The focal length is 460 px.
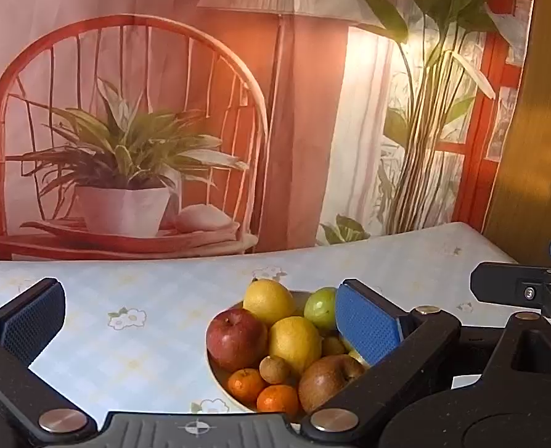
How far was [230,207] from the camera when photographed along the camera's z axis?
71.6cm

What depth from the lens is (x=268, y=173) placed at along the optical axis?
2.335 feet

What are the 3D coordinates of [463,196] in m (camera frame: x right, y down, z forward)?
(0.374, -0.046, 0.861)

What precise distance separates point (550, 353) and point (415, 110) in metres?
0.712

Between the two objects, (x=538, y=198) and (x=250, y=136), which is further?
(x=538, y=198)

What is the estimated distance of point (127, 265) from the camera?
59.9 cm

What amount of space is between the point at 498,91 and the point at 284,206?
458mm

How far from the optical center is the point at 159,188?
662 mm

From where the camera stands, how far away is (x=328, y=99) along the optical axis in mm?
680

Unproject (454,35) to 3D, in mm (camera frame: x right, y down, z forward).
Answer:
(311, -301, 688)

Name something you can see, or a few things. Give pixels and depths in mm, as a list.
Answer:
- red apple (236, 339): 425 mm

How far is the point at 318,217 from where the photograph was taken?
79.5 centimetres

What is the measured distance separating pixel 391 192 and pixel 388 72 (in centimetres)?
21.8

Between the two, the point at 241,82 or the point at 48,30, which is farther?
the point at 241,82

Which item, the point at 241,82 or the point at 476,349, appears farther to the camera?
the point at 241,82

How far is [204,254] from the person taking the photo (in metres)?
0.741

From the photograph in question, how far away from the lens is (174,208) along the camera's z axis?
0.685 meters

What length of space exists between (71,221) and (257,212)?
0.294m
